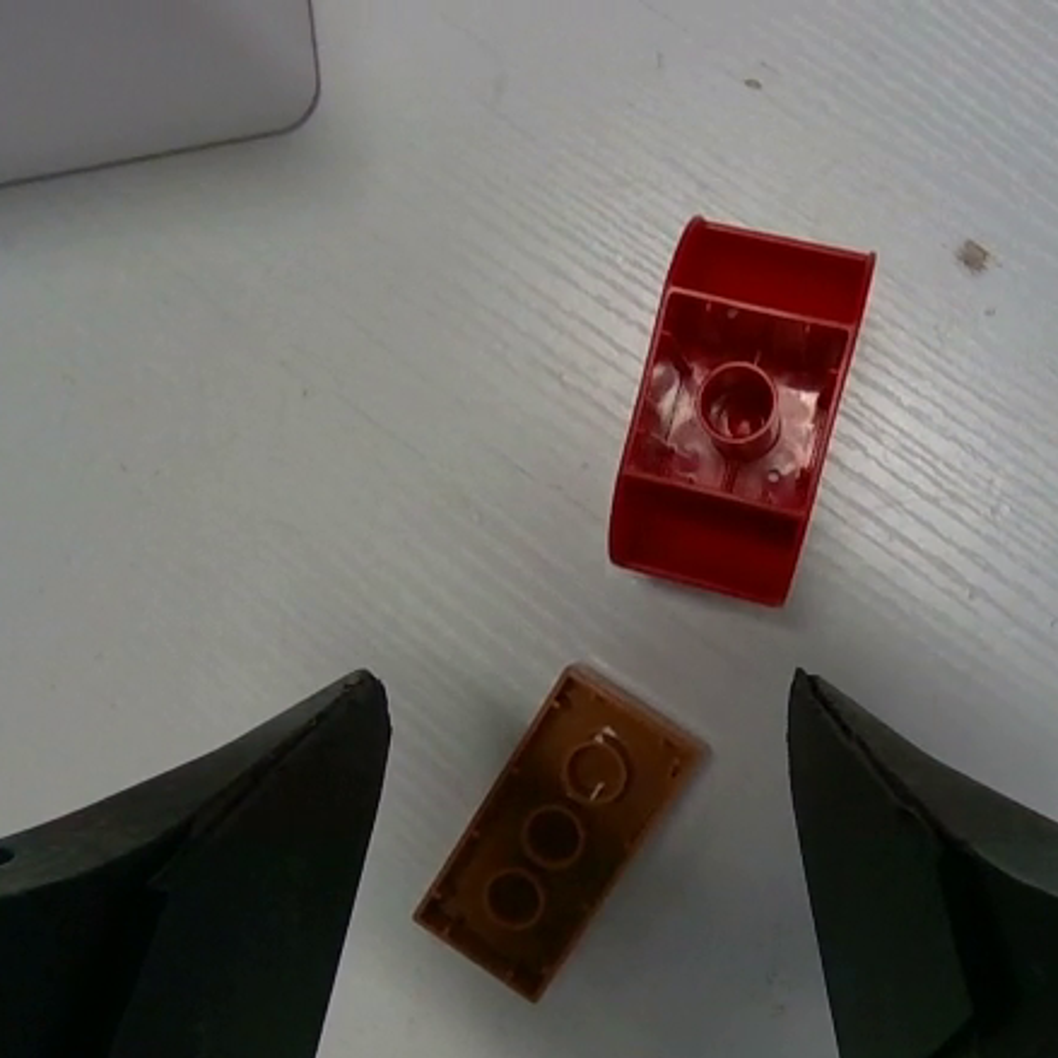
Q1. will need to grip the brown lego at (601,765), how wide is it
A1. 3.2 cm.

